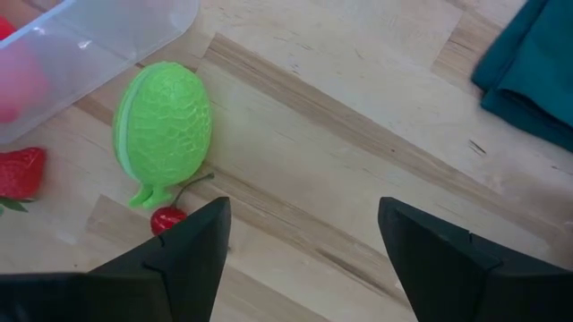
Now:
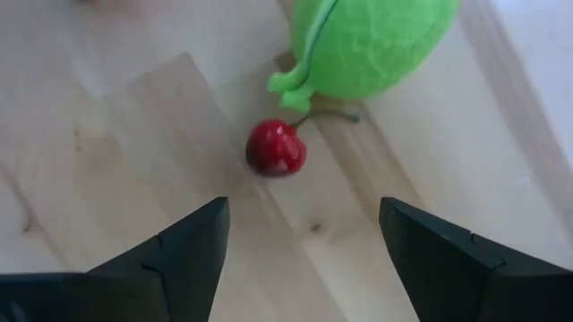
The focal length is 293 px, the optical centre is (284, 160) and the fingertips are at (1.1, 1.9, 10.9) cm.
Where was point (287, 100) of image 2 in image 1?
[148, 204]
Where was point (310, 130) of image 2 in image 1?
[189, 197]
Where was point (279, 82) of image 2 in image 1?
[135, 202]
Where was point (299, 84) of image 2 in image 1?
[150, 192]
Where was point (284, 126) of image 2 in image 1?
[162, 211]
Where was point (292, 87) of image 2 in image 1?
[144, 198]
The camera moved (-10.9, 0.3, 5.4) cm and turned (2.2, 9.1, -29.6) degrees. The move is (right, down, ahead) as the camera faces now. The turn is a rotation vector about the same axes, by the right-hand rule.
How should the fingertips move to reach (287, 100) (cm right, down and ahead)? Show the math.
Match in image 1: (148, 204)
Lens distortion: small
Corrected for the turn = (148, 204) rotated by (-2.2, -9.1, 29.6) degrees = (80, 127)
Parallax in x = 80 − 287 = -207 px
Pixels from centre = 80 − 284 = -204 px
Depth = (focal length × move right − pixels from centre × move ahead) / parallax = (293 × (-10.9) − (-204) × 5.4) / (-207) = (-3193.7 − (-1101.6)) / (-207) = -2092.1 / (-207) = 10.1 cm
Right of the camera = (x − centre x) × depth / focal length = (287 − 284) × 10.1 / 293 = 0.1 cm
Down from the camera = (y − centre y) × depth / focal length = (100 − 160) × 10.1 / 293 = -2.1 cm
Offset = (right, down, depth) − fingertips = (0.1, -2.1, 10.1) − (1.1, 1.9, 10.9) = (-1.0, -4.0, -0.8) cm
If I closed now, would that point be between the fingertips? no
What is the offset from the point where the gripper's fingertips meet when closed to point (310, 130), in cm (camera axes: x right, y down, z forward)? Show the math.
Match in image 1: (189, 197)
Lens distortion: small
Corrected for the turn = (189, 197) rotated by (-2.2, -9.1, 29.6) degrees = (127, 143)
Parallax in x = 127 − 310 = -183 px
Pixels from centre = 127 − 284 = -157 px
Depth = (focal length × move right − pixels from centre × move ahead) / parallax = (293 × (-10.9) − (-157) × 5.4) / (-183) = (-3193.7 − (-847.8)) / (-183) = -2345.9 / (-183) = 12.8 cm
Right of the camera = (x − centre x) × depth / focal length = (310 − 284) × 12.8 / 293 = 1.1 cm
Down from the camera = (y − centre y) × depth / focal length = (130 − 160) × 12.8 / 293 = -1.3 cm
Offset = (right, down, depth) − fingertips = (1.1, -1.3, 12.8) − (1.1, 1.9, 10.9) = (0.0, -3.2, 1.9) cm
If I closed now, would that point be between the fingertips? no
